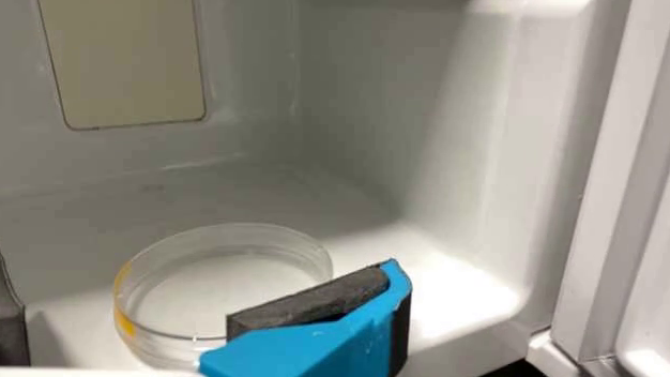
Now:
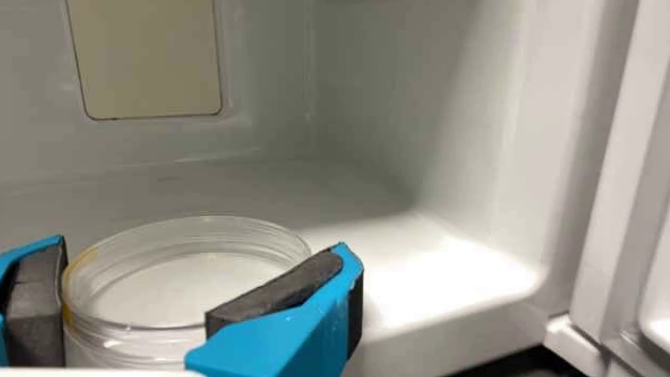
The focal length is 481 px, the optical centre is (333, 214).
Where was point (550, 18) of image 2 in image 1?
[534, 48]
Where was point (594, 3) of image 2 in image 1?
[577, 38]
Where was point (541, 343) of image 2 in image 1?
[523, 358]
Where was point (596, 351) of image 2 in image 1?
[575, 369]
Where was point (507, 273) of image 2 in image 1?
[491, 292]
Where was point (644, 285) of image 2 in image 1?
[623, 313]
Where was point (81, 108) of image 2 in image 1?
[61, 119]
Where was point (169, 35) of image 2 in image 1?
[149, 41]
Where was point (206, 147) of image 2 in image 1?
[190, 152]
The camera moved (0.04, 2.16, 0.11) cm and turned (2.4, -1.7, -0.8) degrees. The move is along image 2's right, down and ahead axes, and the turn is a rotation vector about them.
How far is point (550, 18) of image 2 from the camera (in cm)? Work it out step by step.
In image 1: (534, 48)
Lens distortion: small
With the camera's turn undone = (534, 48) rotated by (-2.4, 1.7, 0.8) degrees = (550, 71)
Shift in y = 71 - 18 = 53 px
Pixels from centre = 71 - 214 = -143 px
Depth = (focal length × move down - pixels from centre × move ahead) / shift = (481 × 2.16 - (-143) × 0.11) / 53 = (1038.96 - (-15.73)) / 53 = 1054.69 / 53 = 19.9 cm
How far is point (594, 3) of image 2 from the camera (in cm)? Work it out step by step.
In image 1: (577, 38)
Lens distortion: small
With the camera's turn undone = (577, 38) rotated by (-2.4, 1.7, 0.8) degrees = (594, 61)
Shift in y = 61 - 3 = 58 px
Pixels from centre = 61 - 214 = -153 px
Depth = (focal length × move down - pixels from centre × move ahead) / shift = (481 × 2.16 - (-153) × 0.11) / 58 = (1038.96 - (-16.83)) / 58 = 1055.79 / 58 = 18.2 cm
